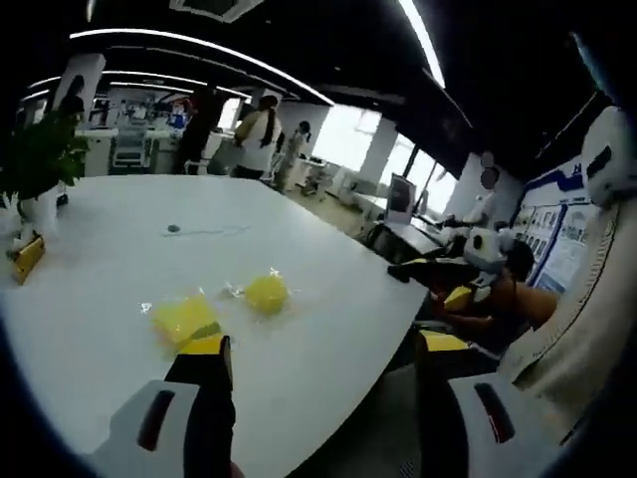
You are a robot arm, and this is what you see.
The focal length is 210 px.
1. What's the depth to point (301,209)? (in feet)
3.5 feet
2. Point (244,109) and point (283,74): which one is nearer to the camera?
Point (244,109)
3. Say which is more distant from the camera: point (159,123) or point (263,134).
Point (159,123)
